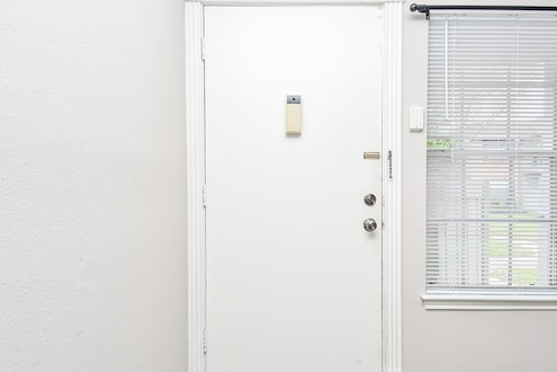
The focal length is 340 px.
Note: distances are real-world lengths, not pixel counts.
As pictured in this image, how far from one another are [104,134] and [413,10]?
5.12 feet

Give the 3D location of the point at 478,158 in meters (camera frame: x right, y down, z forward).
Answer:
(1.05, -0.14, 1.73)

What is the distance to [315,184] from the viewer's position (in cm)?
175

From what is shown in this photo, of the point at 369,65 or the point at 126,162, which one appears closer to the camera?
the point at 126,162

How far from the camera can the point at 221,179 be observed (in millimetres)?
1777

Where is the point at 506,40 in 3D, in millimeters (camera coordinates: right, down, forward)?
(1192, -759, 1717)

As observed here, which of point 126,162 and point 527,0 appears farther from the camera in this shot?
point 527,0

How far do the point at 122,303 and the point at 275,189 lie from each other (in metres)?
0.90

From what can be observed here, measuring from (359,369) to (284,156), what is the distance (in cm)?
117

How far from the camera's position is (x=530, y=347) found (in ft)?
5.53

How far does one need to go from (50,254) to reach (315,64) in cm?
143

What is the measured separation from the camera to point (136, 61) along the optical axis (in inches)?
47.4

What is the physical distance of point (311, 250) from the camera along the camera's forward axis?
1.75 m

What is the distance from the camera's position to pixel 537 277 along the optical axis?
1720 millimetres

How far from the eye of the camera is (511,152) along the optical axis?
172 cm

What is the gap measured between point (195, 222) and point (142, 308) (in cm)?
60

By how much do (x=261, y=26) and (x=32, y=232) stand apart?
145cm

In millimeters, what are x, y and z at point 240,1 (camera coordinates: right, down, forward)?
(-191, -937, 1752)

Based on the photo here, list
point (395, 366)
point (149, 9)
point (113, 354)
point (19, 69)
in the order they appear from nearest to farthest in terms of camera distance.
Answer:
point (19, 69)
point (113, 354)
point (149, 9)
point (395, 366)

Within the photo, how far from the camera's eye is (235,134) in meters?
1.78

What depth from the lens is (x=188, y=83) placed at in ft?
5.78

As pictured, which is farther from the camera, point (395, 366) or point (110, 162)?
point (395, 366)

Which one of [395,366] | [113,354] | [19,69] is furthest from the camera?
[395,366]
